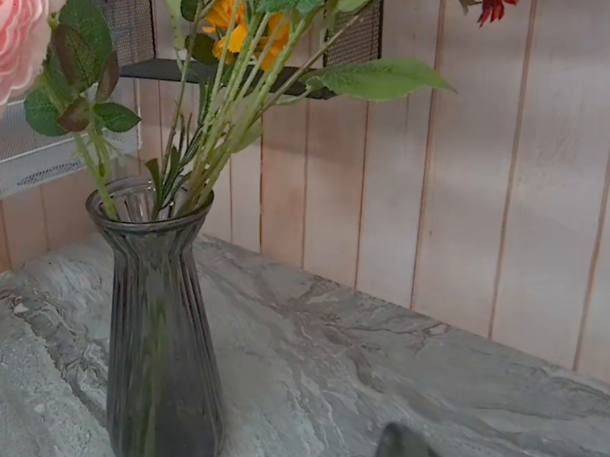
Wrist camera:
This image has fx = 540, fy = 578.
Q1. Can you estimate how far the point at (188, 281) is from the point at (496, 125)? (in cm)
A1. They're about 36 centimetres apart.

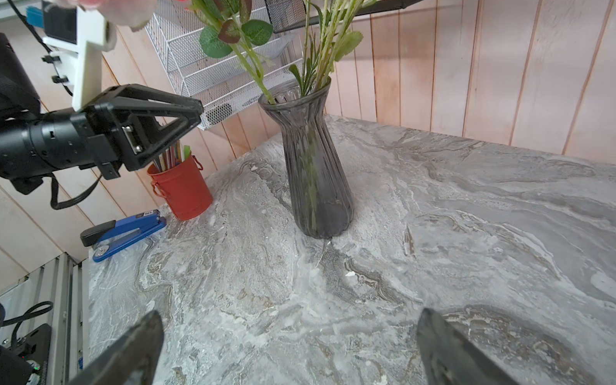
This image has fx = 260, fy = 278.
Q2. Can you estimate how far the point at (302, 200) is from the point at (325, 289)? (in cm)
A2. They're about 12 centimetres apart.

